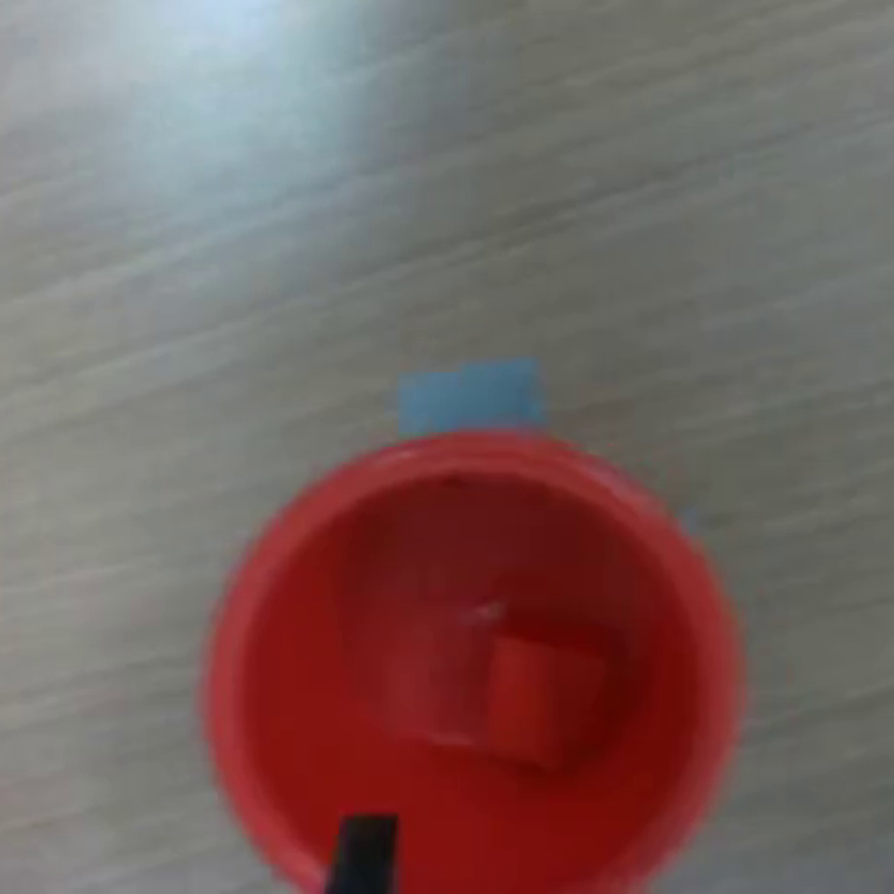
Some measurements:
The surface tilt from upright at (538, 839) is 2 deg.
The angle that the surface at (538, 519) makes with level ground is 5 deg.
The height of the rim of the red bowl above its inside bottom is 6.7 centimetres.
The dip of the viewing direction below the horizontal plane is 79 deg.
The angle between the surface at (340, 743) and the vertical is 5 deg.
